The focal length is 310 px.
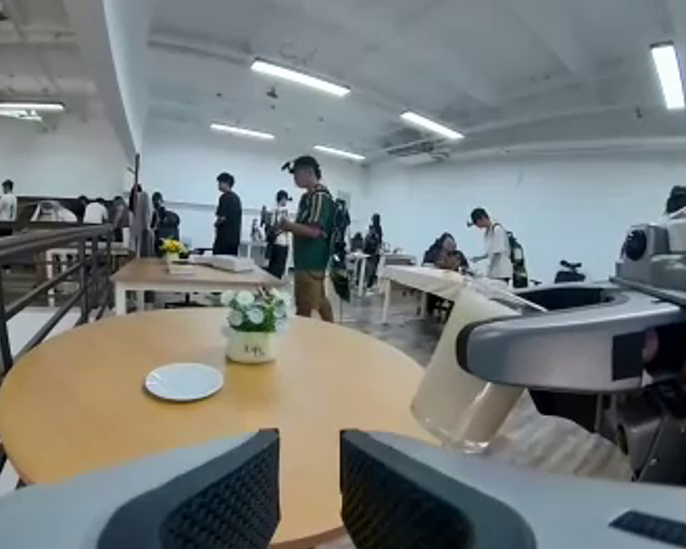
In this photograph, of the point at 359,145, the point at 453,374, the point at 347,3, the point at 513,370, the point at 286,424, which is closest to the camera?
the point at 513,370

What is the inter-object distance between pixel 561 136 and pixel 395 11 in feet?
10.636

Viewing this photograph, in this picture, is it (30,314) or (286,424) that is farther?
(30,314)

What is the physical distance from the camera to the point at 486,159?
5609mm

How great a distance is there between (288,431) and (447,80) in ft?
17.514

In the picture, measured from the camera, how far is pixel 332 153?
691.4cm

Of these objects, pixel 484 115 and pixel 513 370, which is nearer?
pixel 513 370

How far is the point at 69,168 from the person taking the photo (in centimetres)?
462.2

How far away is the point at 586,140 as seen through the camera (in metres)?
3.994

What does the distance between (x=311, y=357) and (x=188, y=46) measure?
451.2 centimetres

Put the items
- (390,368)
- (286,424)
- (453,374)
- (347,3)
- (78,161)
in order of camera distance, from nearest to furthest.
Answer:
1. (453,374)
2. (286,424)
3. (390,368)
4. (347,3)
5. (78,161)

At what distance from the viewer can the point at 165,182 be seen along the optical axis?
5.600 meters

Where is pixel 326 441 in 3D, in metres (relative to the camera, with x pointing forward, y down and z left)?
(0.469, 0.269, 0.023)

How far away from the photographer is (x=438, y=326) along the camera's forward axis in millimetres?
4181

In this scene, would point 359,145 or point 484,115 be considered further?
point 359,145

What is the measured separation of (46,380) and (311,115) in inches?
252.01

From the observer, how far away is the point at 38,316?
2.155 metres

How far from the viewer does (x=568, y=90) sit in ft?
13.049

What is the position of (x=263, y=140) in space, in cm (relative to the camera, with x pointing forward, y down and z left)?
(630.6, -287.5, 165.7)

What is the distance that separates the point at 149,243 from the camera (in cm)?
269.5

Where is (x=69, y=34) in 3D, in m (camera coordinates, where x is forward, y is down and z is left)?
(2.510, -3.055, 3.308)

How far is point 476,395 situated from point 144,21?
448.8cm

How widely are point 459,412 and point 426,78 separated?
17.637 feet
